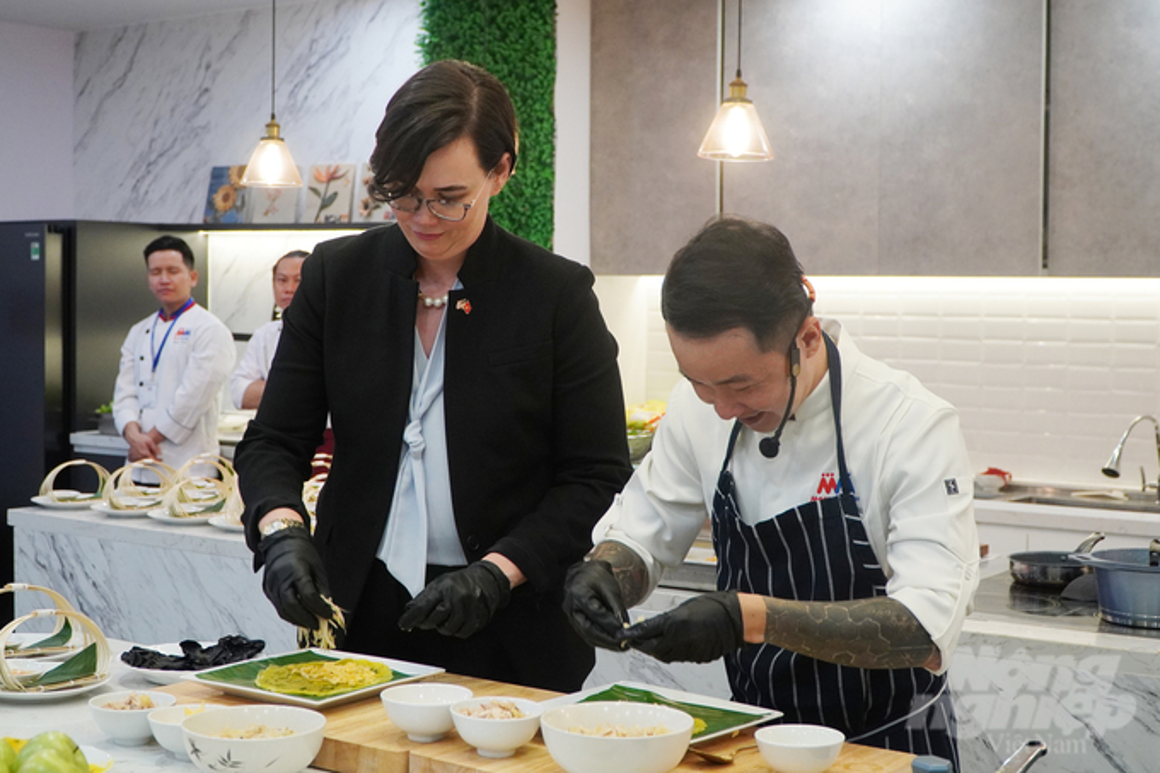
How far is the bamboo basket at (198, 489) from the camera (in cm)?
389.5
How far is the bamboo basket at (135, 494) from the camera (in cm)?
415.6
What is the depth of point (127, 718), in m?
1.676
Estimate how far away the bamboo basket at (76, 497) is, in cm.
425.4
